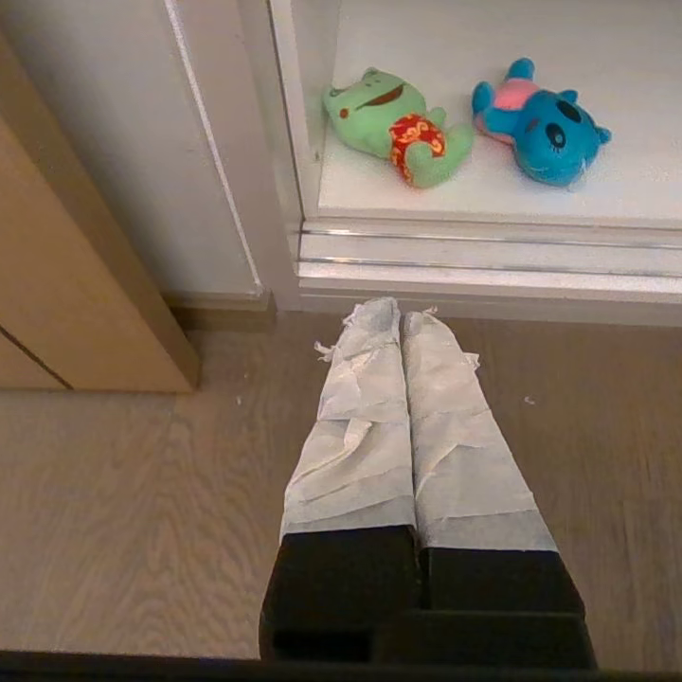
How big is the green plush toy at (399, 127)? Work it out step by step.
Real size ≈ 18.2 cm
Opposite edges: (337, 88), (458, 165)
Size in the image = sqrt((458 - 337)^2 + (165 - 88)^2) = 143 px
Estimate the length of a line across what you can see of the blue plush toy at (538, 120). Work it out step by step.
Real size ≈ 15.3 cm
Opposite edges: (500, 84), (586, 167)
Size in the image = sqrt((586 - 500)^2 + (167 - 84)^2) = 120 px
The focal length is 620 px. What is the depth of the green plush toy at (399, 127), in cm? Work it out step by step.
Distance from the camera = focal length * real size / size in the image = 620 * 18.2 / 143 = 78.9 cm
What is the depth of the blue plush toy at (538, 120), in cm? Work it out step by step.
Distance from the camera = focal length * real size / size in the image = 620 * 15.3 / 120 = 79.0 cm
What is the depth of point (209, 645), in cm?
65.2
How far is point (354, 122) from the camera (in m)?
0.76
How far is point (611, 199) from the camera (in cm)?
77.8
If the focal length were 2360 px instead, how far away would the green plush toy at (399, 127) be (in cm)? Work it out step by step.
Distance from the camera = focal length * real size / size in the image = 2360 * 18.2 / 143 = 300.4 cm
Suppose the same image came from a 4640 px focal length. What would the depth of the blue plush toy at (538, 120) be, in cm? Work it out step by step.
Distance from the camera = focal length * real size / size in the image = 4640 * 15.3 / 120 = 591.6 cm
